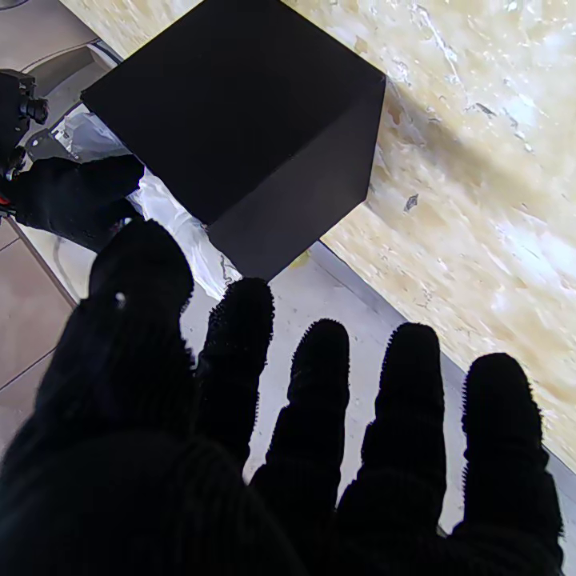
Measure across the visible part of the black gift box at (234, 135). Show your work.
Actual size ≈ 14.4 cm
Edge pixels: (172, 193), (336, 42)
Size in pixels = √((336 − 172)² + (193 − 42)²) = 223 px
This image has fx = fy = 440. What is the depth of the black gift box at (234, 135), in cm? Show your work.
Distance from the camera = focal length × actual size ÷ size in pixels = 440 × 14.4 ÷ 223 = 28.4 cm
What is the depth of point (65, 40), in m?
0.86
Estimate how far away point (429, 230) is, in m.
0.36
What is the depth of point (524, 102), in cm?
20.6
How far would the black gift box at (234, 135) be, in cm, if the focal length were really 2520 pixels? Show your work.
Distance from the camera = focal length × actual size ÷ size in pixels = 2520 × 14.4 ÷ 223 = 162.7 cm
